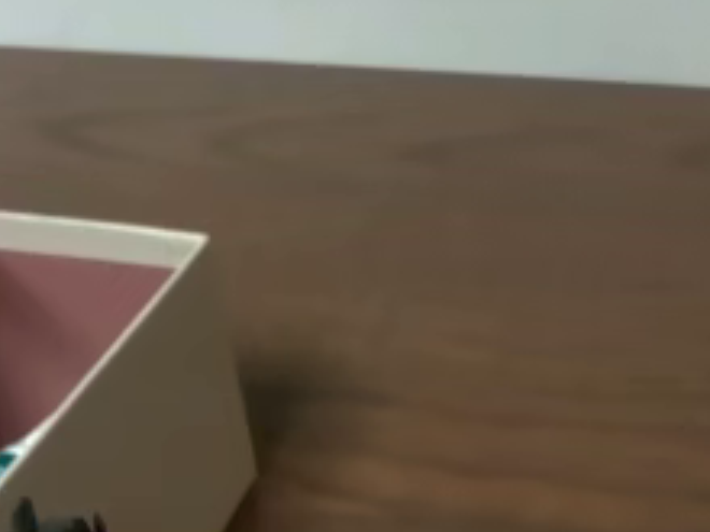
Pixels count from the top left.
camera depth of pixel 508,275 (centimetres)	43.6
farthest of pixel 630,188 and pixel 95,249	pixel 630,188
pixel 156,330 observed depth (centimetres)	28.4
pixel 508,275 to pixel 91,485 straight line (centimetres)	21.5
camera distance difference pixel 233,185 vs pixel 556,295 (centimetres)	10.2
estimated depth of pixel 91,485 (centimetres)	26.5
